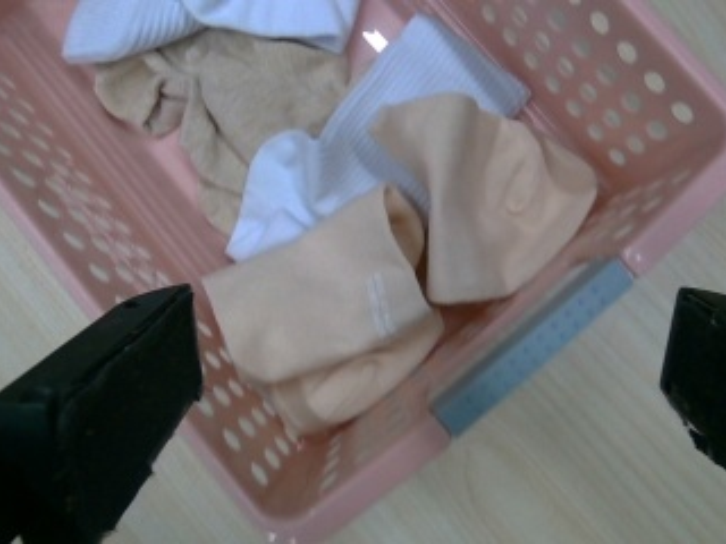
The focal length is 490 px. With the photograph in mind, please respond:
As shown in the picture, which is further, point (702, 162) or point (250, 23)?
point (250, 23)

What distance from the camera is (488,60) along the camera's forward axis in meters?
0.242

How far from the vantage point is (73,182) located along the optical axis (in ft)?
0.710

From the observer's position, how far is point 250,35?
9.18 inches

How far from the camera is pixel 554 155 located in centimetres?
23.5

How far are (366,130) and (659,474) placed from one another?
215 millimetres

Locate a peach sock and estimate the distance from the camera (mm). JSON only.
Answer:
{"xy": [327, 307], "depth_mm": 196}

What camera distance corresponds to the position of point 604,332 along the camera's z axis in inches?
9.26

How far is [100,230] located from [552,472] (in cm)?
22.9

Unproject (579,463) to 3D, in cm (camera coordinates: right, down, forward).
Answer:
(10.4, 9.2, 23.1)

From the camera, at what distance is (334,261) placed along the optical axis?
200mm

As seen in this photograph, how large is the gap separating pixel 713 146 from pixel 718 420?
0.427 feet

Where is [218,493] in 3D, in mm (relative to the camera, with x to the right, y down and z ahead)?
(-69, 106, 239)

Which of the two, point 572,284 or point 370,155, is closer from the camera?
point 572,284

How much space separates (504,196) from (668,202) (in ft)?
0.235

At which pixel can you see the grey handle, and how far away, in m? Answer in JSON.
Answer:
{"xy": [536, 347], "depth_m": 0.155}

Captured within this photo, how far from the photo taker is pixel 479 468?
0.766 ft

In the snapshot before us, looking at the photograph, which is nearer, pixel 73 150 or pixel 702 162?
pixel 702 162

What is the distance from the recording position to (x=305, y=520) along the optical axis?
0.502 feet
